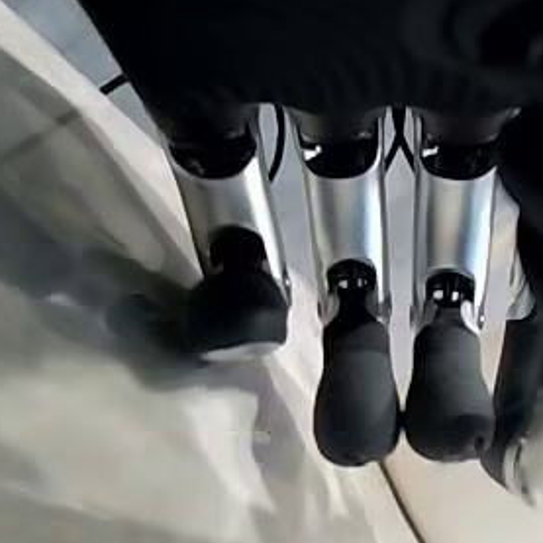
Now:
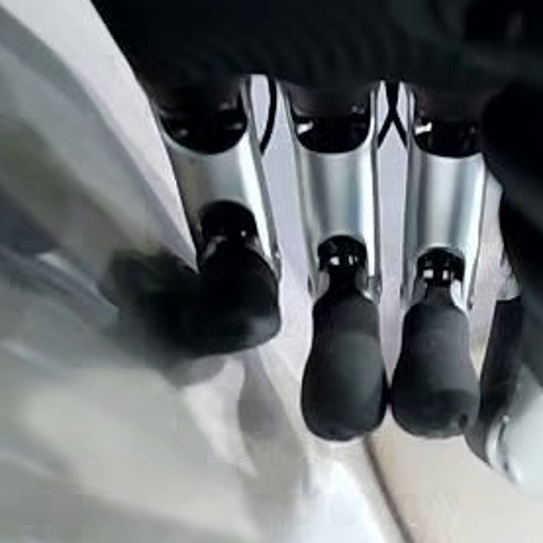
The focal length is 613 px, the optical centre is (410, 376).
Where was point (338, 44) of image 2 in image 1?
on the gripper
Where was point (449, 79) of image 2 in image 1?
on the gripper
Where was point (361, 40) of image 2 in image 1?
on the gripper
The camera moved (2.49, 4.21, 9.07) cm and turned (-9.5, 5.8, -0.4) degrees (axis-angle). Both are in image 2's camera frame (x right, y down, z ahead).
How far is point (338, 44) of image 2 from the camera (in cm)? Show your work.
Same point in image 1: it moves with the camera, so can't triangulate
Depth: about 7.3 cm
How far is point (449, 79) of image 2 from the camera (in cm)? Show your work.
Same point in image 1: it moves with the camera, so can't triangulate
Depth: about 7.2 cm
